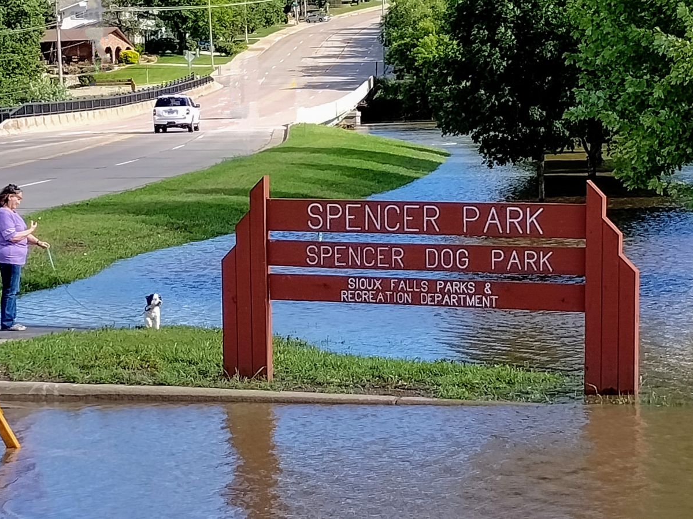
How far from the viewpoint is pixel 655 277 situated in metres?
14.8

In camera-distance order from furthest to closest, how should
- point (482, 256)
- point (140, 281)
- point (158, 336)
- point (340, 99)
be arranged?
point (340, 99), point (140, 281), point (158, 336), point (482, 256)

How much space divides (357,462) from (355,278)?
198 centimetres

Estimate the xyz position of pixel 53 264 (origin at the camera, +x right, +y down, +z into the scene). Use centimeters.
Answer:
(-379, 7, 1487)

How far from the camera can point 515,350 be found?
10.6 metres

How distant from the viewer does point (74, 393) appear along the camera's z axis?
334 inches

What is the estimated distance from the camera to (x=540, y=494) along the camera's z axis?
6.07 meters

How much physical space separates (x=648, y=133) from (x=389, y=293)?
625 cm

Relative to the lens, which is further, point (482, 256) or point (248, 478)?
point (482, 256)

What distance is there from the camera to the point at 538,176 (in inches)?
1037

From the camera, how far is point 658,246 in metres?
17.9

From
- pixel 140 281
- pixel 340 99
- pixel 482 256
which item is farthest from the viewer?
pixel 340 99

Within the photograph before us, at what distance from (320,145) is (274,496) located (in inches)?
1401

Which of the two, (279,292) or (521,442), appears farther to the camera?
(279,292)

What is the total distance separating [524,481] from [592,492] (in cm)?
40

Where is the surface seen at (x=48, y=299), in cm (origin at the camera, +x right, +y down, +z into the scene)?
(-346, 47, 1335)

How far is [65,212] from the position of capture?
21436 mm

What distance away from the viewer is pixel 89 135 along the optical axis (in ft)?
175

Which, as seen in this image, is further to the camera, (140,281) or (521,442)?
(140,281)

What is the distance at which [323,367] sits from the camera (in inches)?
360

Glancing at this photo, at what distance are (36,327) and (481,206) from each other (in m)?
5.29

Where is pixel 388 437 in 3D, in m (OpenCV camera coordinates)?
(0.26, 1.13, 7.29)

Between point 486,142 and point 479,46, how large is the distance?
2.40 metres
